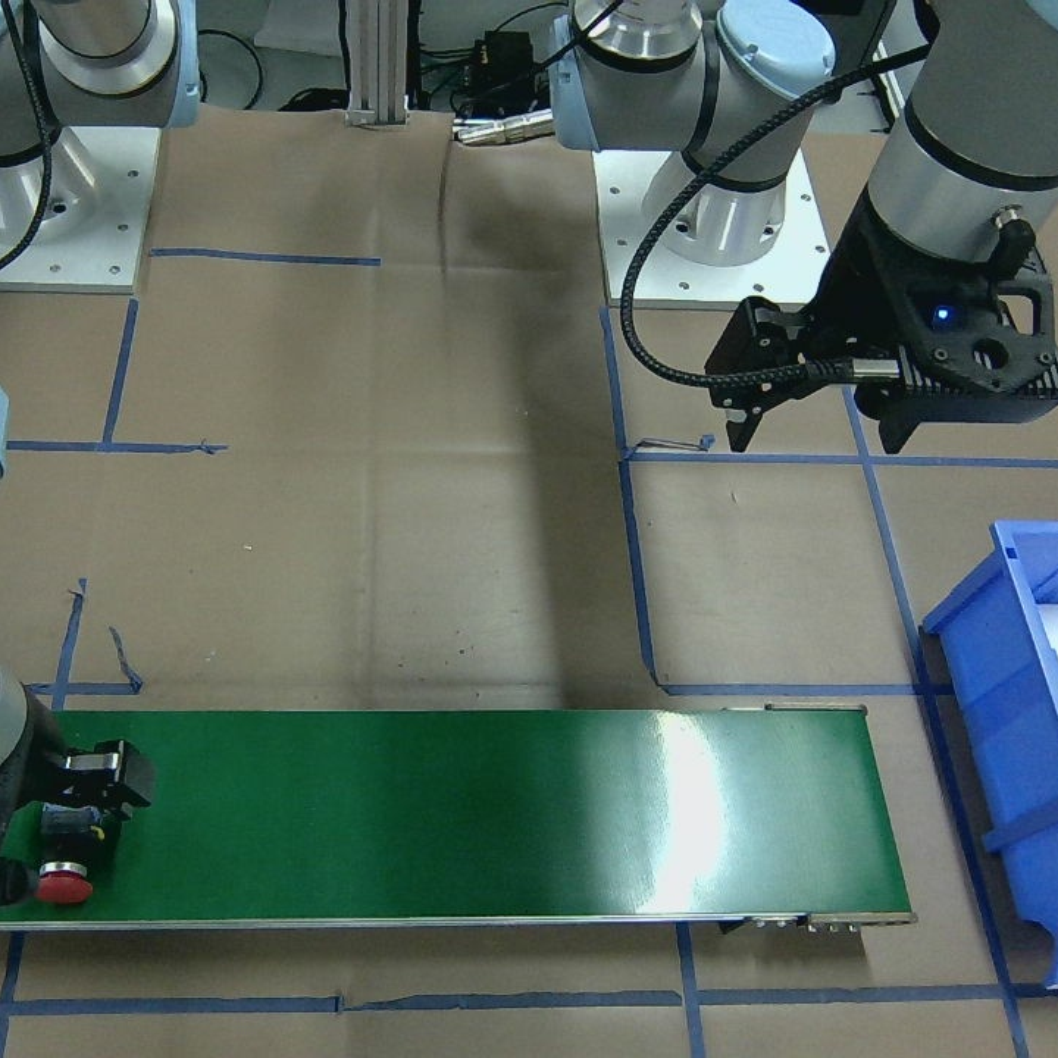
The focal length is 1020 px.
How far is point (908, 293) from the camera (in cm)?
43.9
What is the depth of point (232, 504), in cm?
94.0
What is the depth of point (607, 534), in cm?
94.0
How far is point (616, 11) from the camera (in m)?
0.879
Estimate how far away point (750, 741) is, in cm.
77.5
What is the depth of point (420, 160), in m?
1.154
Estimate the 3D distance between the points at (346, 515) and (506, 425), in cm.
18.4
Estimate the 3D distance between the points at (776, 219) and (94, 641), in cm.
80.7
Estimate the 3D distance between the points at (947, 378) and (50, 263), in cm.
90.6
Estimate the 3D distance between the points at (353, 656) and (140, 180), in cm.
61.3
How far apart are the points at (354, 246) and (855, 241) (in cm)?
71.6
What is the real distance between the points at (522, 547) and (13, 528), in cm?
45.5
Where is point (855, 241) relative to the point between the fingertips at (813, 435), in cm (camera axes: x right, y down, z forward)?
-2.7, -7.6, -13.2
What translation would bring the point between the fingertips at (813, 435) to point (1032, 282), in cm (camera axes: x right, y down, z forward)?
3.7, -5.0, -16.1
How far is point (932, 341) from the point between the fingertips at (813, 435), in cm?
17.6
